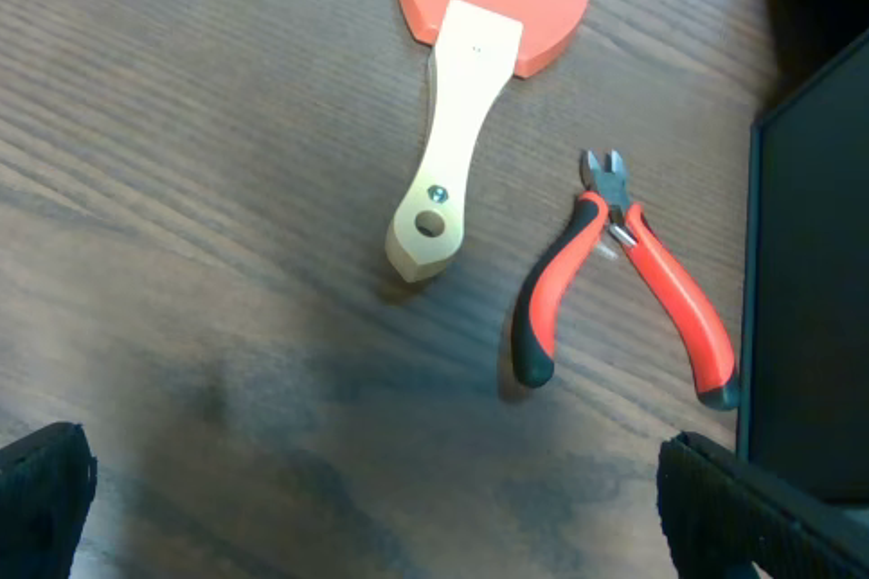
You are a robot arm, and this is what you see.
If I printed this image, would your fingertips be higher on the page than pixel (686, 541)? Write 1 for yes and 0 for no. 1
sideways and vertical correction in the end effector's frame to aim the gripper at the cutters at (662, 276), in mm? right: 107 millimeters and down: 30 millimeters
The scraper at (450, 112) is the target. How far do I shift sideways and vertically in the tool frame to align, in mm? right: 27 millimeters and up: 24 millimeters
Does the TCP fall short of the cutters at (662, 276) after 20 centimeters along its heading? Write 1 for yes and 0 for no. 0
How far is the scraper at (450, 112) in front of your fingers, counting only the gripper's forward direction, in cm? approximately 15.1 centimeters
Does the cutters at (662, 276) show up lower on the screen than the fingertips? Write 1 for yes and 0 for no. 0
